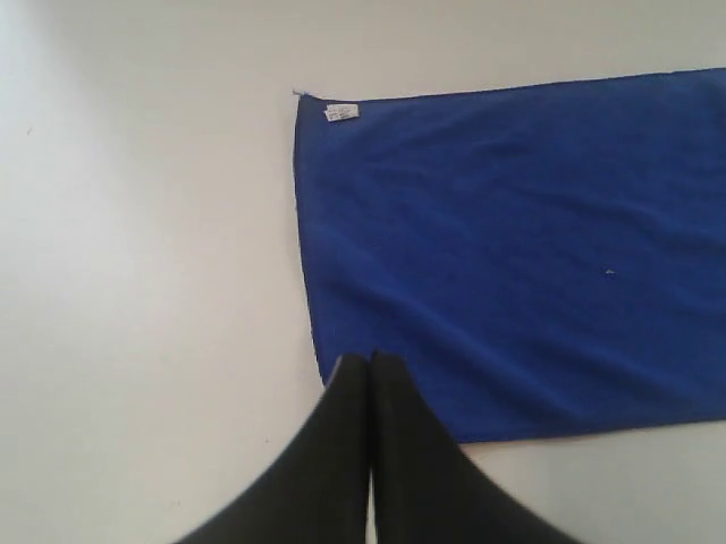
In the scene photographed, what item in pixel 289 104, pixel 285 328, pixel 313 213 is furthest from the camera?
pixel 289 104

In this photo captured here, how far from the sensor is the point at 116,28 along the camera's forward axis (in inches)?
20.99

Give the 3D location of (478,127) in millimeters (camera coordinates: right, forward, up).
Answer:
(93, 444, 95)

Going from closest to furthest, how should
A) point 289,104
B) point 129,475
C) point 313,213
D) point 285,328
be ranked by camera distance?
1. point 129,475
2. point 285,328
3. point 313,213
4. point 289,104

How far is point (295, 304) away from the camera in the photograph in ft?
1.173

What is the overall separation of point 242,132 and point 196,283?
0.475ft

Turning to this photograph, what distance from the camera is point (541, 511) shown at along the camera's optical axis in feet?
0.932

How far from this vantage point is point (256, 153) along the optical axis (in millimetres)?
438

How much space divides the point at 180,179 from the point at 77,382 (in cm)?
16.3

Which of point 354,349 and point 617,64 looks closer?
point 354,349

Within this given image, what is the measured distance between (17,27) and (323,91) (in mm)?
310

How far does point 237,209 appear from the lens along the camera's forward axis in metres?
0.406

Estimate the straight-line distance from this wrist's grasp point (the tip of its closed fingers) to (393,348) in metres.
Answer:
0.220

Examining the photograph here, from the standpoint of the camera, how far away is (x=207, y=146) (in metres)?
0.443

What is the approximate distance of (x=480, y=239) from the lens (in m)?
0.382

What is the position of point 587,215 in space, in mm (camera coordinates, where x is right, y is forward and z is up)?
(157, 390, 22)

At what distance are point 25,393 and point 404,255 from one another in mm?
243

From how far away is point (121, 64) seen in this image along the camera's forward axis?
50.4 cm

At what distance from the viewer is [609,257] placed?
1.212 ft

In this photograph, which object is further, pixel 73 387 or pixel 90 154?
pixel 90 154

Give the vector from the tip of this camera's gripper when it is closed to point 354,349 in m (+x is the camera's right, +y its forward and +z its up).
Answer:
(-0.006, 0.218, -0.030)

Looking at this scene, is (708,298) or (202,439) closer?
(202,439)

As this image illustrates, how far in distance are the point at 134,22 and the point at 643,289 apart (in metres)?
0.498

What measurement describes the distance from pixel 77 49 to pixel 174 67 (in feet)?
0.317

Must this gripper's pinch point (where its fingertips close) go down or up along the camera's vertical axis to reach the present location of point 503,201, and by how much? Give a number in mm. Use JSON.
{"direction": "up", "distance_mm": 65}

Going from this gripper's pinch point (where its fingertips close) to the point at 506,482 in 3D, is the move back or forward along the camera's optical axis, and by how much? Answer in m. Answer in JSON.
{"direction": "forward", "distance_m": 0.173}

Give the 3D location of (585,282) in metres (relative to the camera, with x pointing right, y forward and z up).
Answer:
(0.144, 0.360, -0.023)
